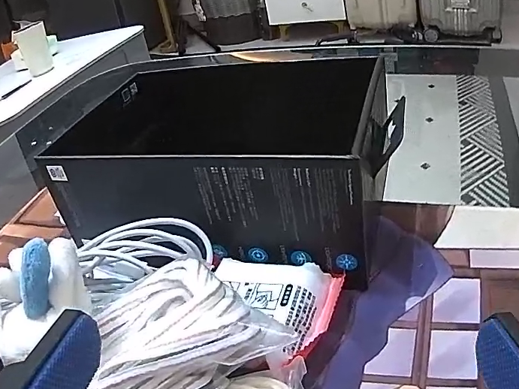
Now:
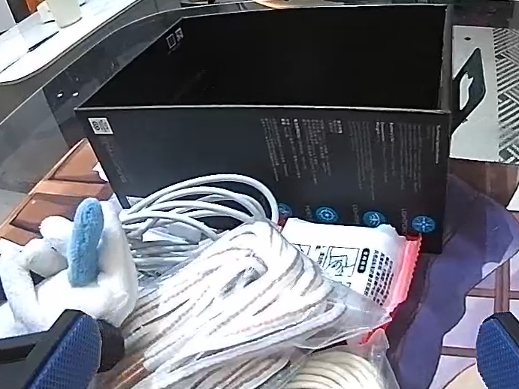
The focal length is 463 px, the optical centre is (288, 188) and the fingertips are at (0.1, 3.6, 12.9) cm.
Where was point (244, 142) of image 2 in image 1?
[181, 188]
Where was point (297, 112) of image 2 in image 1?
[224, 160]
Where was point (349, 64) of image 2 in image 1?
[289, 116]
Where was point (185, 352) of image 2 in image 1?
[113, 362]
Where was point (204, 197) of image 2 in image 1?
[145, 238]
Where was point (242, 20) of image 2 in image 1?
[191, 75]
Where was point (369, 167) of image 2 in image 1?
[291, 210]
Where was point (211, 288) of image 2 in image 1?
[144, 313]
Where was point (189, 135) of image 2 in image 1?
[136, 183]
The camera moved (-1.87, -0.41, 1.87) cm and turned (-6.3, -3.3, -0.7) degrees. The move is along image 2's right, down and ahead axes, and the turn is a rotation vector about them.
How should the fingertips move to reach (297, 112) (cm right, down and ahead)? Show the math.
Same point in image 1: (224, 160)
Lens distortion: small
With the camera's turn undone = (224, 160) rotated by (6.3, 3.3, 0.7) degrees = (251, 108)
Disparity in x = 251 − 297 = -46 px
Pixels from centre = 251 − 288 = -37 px
Depth = (focal length × move right − pixels from centre × move ahead) ÷ disparity = (463 × (-1.87) − (-37) × 1.87) ÷ (-46) = (-865.81 − (-69.19)) ÷ (-46) = -796.62 ÷ (-46) = 17.3 cm
Right of the camera = (x − centre x) × depth ÷ focal length = (297 − 288) × 17.3 ÷ 463 = 0.3 cm
Down from the camera = (y − centre y) × depth ÷ focal length = (112 − 188) × 17.3 ÷ 463 = -2.8 cm
From the fingertips = (right, down, depth) − fingertips = (0.3, -2.8, 17.3) − (0.1, 3.6, 12.9) = (0.2, -6.4, 4.4) cm
If I closed now, would that point be between the fingertips? no
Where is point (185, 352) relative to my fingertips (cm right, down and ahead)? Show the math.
Same point in image 1: (113, 362)
Lens distortion: too large to triangulate
Depth ≈ 12.8 cm
Right of the camera ≈ -3.0 cm
Down from the camera ≈ 4.8 cm
From the fingertips = (right, down, depth) − fingertips = (-3.0, 4.8, 12.8) − (0.1, 3.6, 12.9) = (-3.1, 1.2, -0.1) cm
If I closed now, would that point be between the fingertips? maybe
